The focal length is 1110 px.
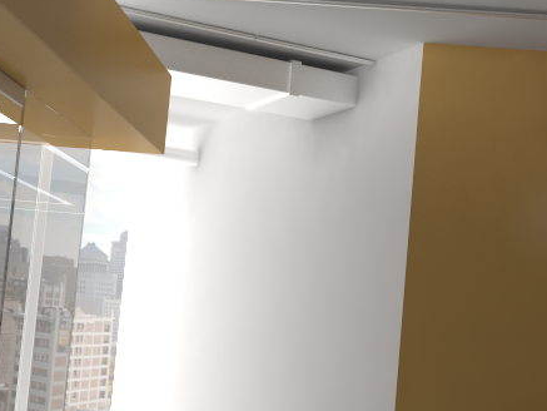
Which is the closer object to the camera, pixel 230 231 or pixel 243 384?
pixel 243 384

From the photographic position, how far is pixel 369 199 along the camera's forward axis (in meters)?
10.4

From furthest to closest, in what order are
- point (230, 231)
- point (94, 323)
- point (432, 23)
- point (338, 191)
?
point (94, 323), point (230, 231), point (338, 191), point (432, 23)

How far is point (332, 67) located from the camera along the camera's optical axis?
11056 mm

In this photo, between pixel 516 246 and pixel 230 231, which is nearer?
pixel 516 246

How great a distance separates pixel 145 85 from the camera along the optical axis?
8.79 meters

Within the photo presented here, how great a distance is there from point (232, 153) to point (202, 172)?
3.27ft

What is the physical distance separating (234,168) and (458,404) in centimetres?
508

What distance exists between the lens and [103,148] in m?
9.67

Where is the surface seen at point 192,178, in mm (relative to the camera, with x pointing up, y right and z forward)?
(355, -1084, 14901)

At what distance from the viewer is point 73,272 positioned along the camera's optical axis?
351 inches

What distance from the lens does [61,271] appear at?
8.60 meters

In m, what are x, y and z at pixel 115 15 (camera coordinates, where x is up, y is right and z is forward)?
(1.30, -1.08, 7.71)

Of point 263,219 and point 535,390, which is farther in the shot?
point 263,219

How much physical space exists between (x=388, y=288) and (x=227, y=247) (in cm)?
393

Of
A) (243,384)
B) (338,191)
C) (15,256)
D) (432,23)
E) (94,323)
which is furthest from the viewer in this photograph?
(94,323)

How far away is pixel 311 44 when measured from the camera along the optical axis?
10302 millimetres

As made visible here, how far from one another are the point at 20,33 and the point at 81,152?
2.95 metres

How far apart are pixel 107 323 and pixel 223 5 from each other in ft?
27.7

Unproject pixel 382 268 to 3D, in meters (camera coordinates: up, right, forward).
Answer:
(-0.57, 0.99, 10.02)

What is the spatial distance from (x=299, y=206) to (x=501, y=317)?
2967mm

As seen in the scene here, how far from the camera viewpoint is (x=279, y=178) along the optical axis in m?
12.3

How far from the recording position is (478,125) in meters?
9.75
